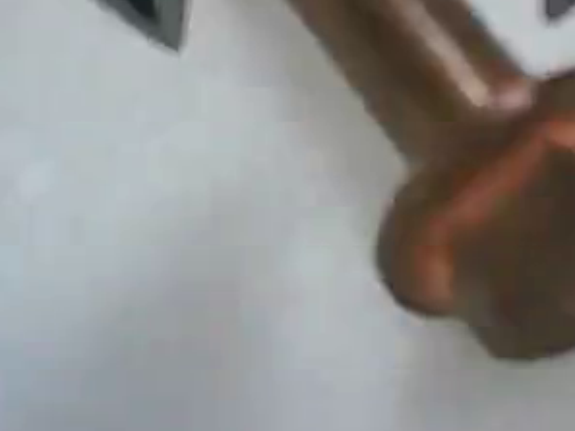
What distance separates pixel (523, 385) from the camera? Tell me briefly.
6.9 inches, roughly.
Could you check which is nearer to the camera, pixel (86, 416) or pixel (192, 31)? Answer in a sentence.
Pixel (192, 31) is closer to the camera.
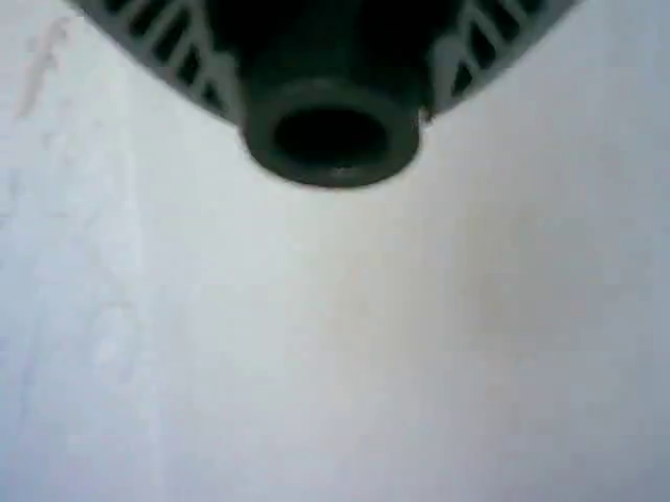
What distance separates pixel (384, 432) from the camera? Tell me briefly.
11.1 inches, roughly.
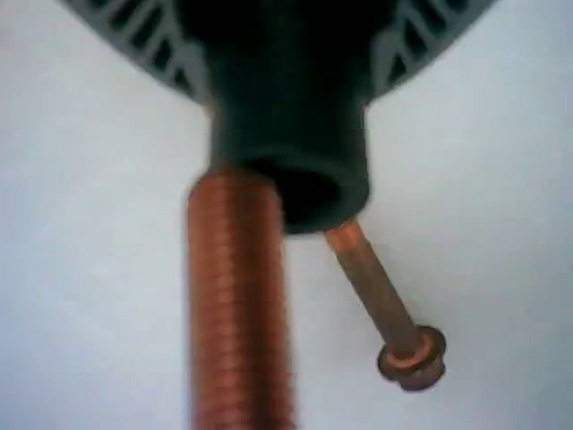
What distance separates pixel (78, 397) from the camera? Tell me briefly.
7.7 inches, roughly.
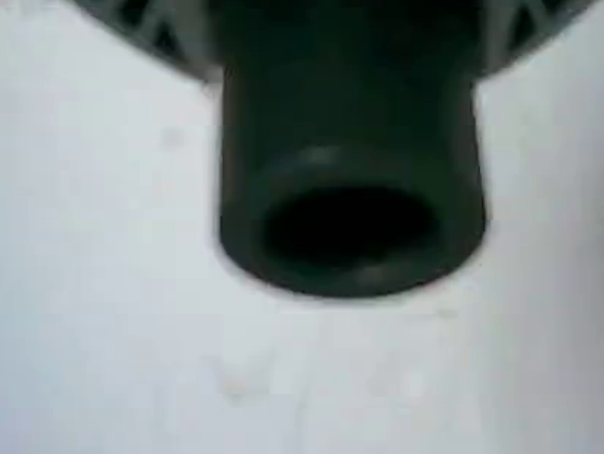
What distance separates pixel (81, 422) from the camera? Tell me briefly.
10.3 inches, roughly.
